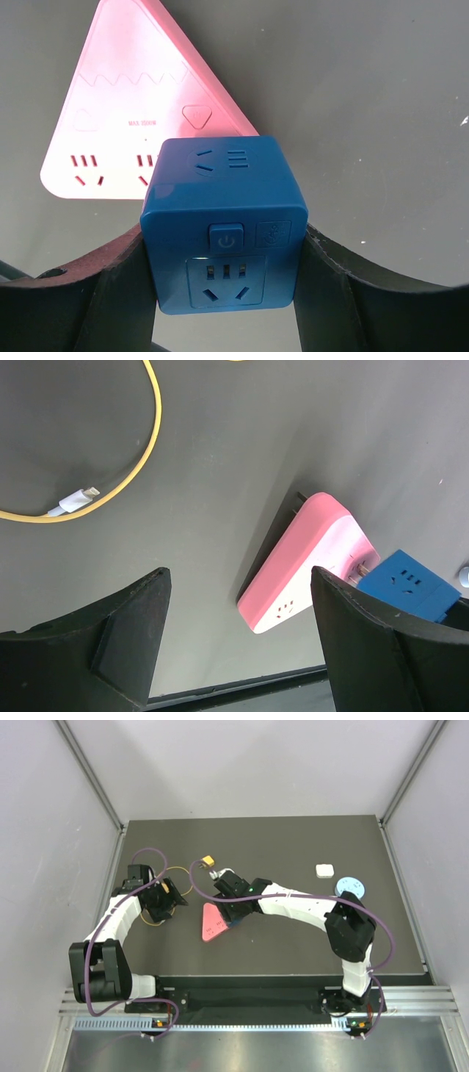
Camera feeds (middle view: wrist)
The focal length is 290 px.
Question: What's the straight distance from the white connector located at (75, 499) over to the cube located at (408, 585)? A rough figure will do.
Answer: About 25 centimetres

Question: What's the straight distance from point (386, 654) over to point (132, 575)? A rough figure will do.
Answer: About 17 centimetres

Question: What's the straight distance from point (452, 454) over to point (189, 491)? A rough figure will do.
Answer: About 30 centimetres

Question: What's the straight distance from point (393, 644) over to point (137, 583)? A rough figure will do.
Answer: About 9 centimetres

